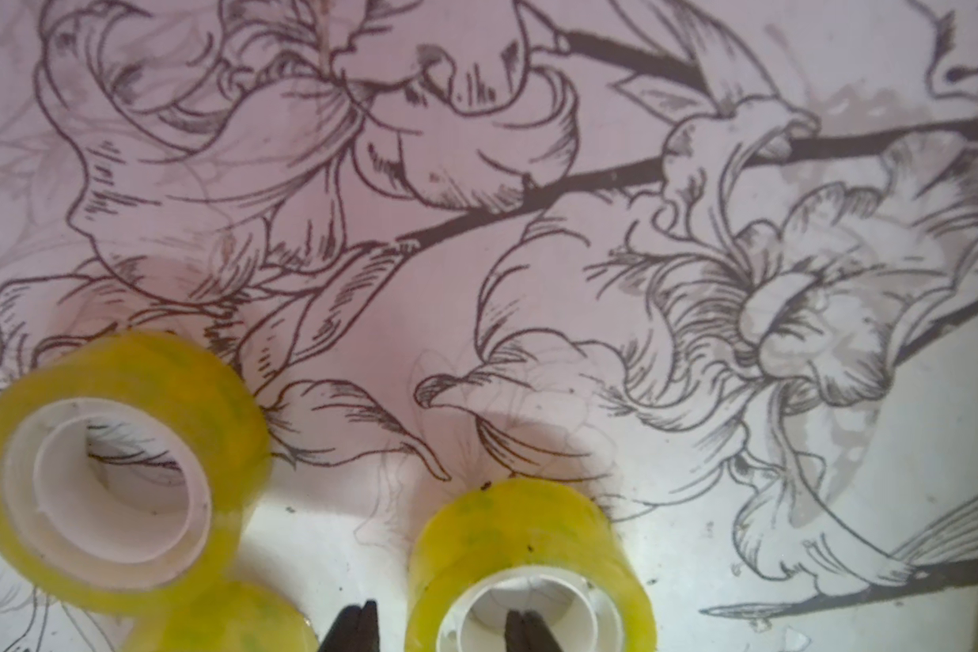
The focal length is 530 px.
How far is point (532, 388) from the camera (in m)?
0.10
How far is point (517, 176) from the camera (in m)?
0.09
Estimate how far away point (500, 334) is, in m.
0.10
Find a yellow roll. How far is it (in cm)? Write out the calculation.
Location: (530, 528)
Edge pixels: (405, 638), (637, 579)
Apparent size = √((637 − 405)² + (638 − 579)²) = 239 px
True size ≈ 4.1 cm
Distance = focal length × true size / apparent size = 530 × 4.1 / 239 = 9.1 cm
